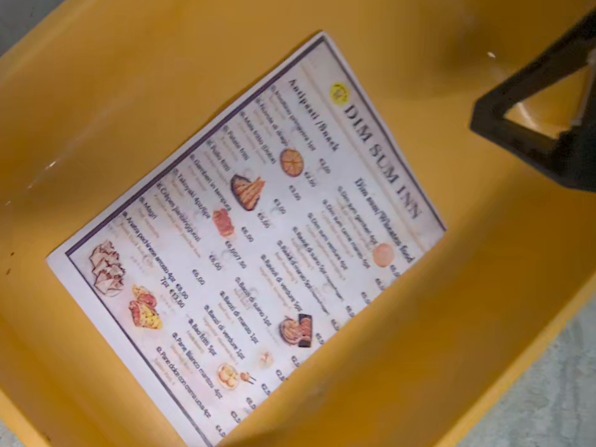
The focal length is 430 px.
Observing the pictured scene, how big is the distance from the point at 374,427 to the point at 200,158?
0.556ft

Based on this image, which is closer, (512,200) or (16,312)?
(16,312)

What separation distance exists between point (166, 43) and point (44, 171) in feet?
0.316

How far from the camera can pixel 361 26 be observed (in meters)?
0.311

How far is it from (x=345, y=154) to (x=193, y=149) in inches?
3.88

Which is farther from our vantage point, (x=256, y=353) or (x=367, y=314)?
(x=367, y=314)

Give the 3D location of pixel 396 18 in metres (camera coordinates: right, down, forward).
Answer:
(0.055, -0.120, 0.322)

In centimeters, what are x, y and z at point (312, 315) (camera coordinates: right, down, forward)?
(0.7, 5.4, 27.3)

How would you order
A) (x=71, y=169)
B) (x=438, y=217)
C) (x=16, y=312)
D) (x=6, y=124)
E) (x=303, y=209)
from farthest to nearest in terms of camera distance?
(x=438, y=217)
(x=303, y=209)
(x=71, y=169)
(x=16, y=312)
(x=6, y=124)

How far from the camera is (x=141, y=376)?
222 mm

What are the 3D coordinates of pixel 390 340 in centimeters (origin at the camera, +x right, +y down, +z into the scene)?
(5.3, 6.9, 28.4)

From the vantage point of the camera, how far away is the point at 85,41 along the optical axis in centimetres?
18.1

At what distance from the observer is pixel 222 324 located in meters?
0.248

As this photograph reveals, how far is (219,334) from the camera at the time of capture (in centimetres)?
24.7

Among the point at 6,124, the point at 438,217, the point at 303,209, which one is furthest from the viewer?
the point at 438,217

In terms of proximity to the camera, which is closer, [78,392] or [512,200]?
[78,392]

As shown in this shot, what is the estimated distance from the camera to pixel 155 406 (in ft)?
0.733

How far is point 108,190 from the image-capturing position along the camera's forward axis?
22.9 cm

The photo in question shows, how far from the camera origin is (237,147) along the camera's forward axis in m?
0.266

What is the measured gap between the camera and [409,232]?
1.014 ft

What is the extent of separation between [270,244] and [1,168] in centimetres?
15.7

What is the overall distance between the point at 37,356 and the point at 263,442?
14.1cm

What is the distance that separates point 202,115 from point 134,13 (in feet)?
0.221
